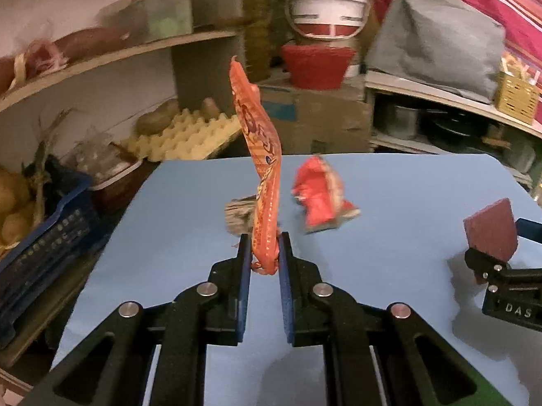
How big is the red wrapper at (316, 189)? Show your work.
True span ≈ 8.6 cm
Endpoints: (303, 162), (336, 227)
Apparent span = √((336 - 303)² + (227 - 162)²) = 73 px
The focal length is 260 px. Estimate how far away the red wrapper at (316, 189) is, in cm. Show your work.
Depth = focal length · true span / apparent span = 260 · 8.6 / 73 = 30.6 cm
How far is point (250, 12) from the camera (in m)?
0.71
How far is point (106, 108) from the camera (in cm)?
56.5
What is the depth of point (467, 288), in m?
0.19
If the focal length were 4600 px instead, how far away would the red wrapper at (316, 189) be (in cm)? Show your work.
Depth = focal length · true span / apparent span = 4600 · 8.6 / 73 = 541.9 cm
